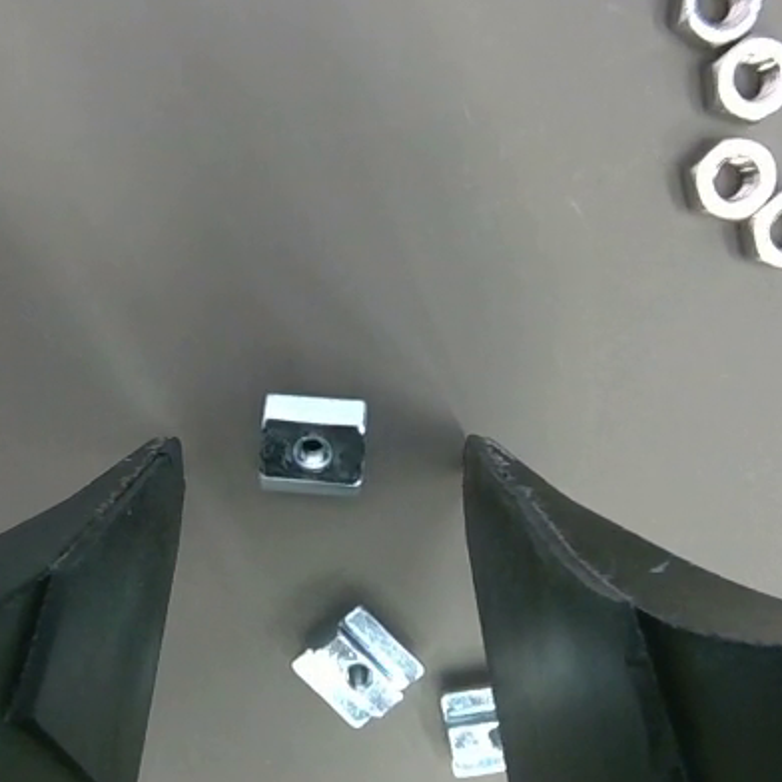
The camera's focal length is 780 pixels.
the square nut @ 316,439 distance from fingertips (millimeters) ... 5
